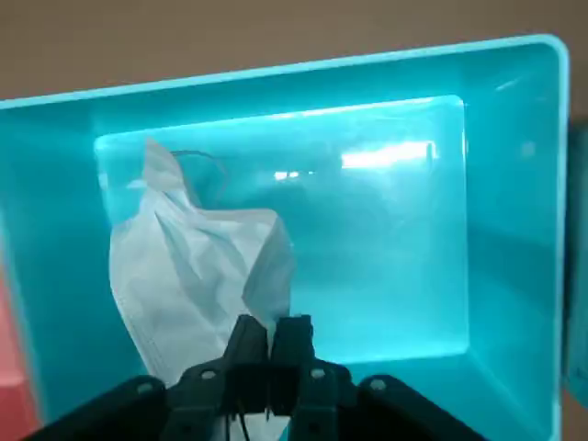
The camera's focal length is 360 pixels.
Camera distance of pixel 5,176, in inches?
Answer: 8.6 in
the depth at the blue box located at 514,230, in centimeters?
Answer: 22.3 cm
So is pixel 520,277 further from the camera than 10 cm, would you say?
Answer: yep
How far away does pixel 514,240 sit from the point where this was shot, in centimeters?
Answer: 22.4 cm
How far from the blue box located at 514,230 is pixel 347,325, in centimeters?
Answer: 15.1 cm
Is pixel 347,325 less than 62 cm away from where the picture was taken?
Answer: yep
